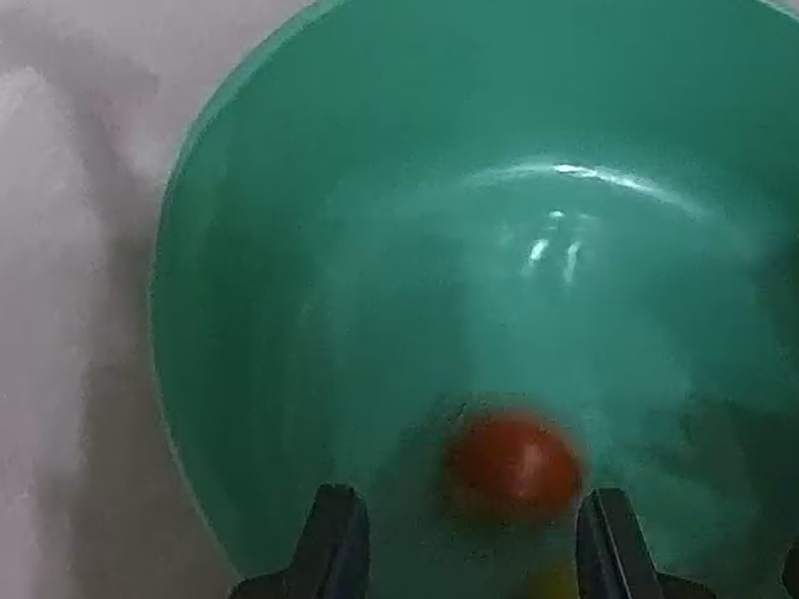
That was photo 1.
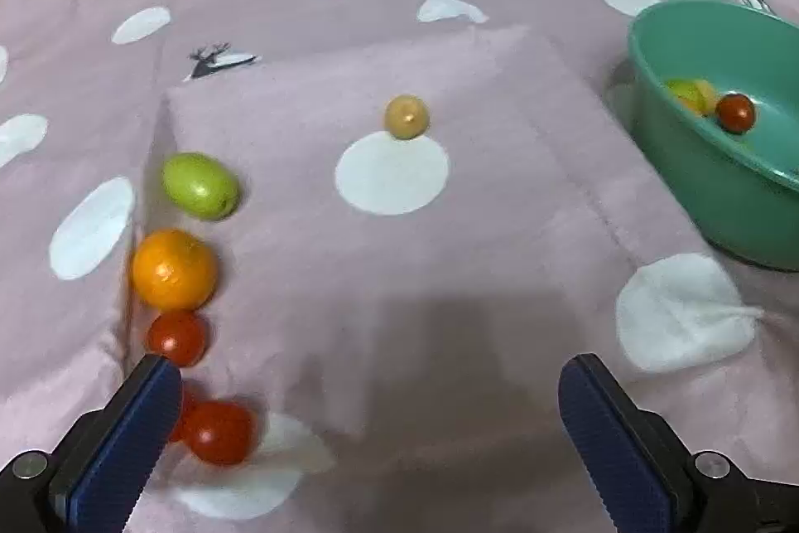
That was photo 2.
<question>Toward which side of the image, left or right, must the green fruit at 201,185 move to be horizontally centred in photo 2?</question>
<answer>right</answer>
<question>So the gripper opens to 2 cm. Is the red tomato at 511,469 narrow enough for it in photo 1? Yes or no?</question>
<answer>no</answer>
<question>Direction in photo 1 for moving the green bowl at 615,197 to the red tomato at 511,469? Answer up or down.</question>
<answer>down</answer>
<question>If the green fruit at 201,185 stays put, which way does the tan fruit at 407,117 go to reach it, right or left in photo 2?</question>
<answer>left</answer>
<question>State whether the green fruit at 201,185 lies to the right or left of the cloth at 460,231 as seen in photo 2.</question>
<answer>left</answer>
